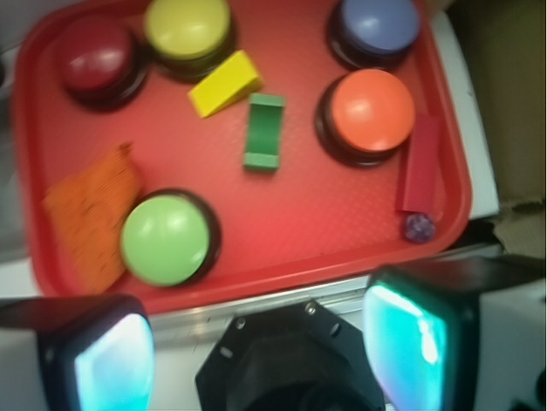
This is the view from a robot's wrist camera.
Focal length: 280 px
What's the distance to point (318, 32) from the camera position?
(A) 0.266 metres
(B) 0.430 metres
A
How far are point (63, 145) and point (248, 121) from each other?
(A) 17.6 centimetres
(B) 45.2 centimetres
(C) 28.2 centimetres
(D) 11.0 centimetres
A
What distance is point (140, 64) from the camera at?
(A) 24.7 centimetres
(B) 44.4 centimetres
A
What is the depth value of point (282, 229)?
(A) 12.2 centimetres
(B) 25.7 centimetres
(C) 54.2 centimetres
B
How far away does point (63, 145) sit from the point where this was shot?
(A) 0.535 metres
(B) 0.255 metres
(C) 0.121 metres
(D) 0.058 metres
B
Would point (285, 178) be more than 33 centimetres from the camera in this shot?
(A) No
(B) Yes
A
